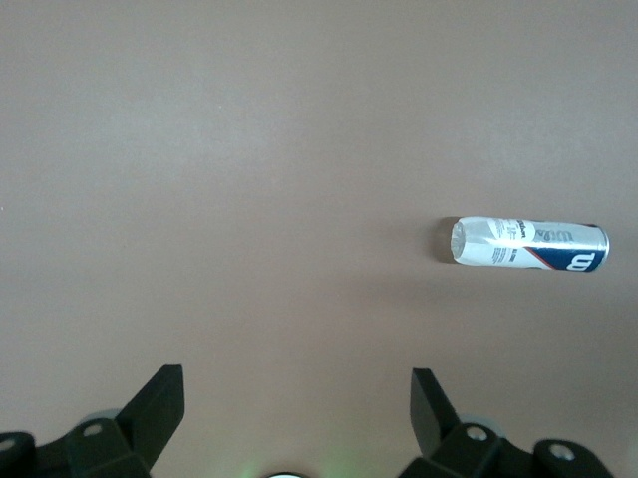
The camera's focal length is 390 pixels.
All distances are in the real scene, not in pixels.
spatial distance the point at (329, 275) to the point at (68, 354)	46.3 centimeters
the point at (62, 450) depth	10.2 centimeters
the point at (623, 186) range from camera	62.2 centimeters
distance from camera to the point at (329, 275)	63.6 centimeters
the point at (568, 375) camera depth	67.8 centimeters
